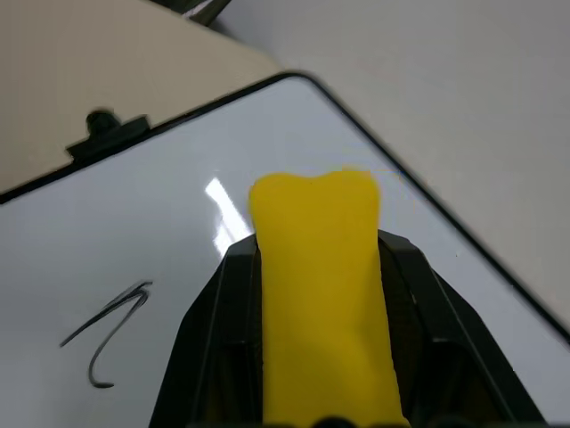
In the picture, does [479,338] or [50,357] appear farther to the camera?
[50,357]

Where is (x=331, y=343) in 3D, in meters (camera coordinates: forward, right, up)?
(0.079, 0.012, -0.029)

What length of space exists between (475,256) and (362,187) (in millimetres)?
43

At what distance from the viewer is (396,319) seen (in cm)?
7.5

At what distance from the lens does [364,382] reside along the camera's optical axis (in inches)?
2.95

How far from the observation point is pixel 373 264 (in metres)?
0.087

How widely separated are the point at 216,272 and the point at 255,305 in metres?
0.016

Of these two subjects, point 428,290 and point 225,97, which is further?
point 225,97

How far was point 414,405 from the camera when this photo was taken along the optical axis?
6.8 centimetres

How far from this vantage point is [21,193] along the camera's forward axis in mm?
113

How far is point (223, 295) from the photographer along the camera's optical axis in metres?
0.071

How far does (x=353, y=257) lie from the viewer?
88 millimetres

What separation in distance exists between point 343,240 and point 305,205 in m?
0.014

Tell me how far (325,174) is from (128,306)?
73mm

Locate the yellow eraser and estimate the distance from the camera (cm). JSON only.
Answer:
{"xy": [320, 293], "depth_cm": 8.5}

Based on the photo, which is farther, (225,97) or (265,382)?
(225,97)

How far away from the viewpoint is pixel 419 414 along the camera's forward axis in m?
0.069

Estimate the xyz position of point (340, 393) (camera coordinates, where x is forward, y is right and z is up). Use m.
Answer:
(0.075, 0.013, -0.038)
